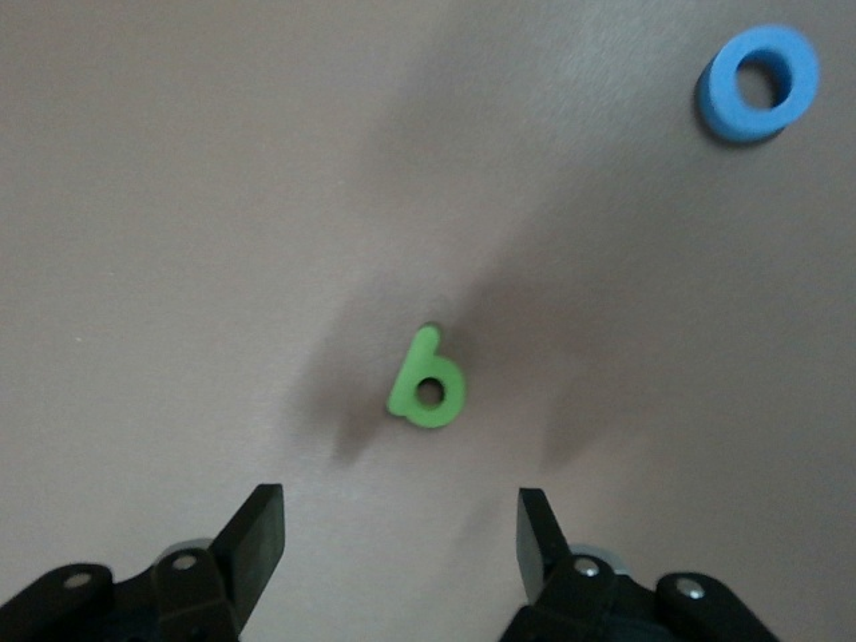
- Hey, is the small green letter within 3 inches of your fingertips right now? Return JSON.
- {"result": true}
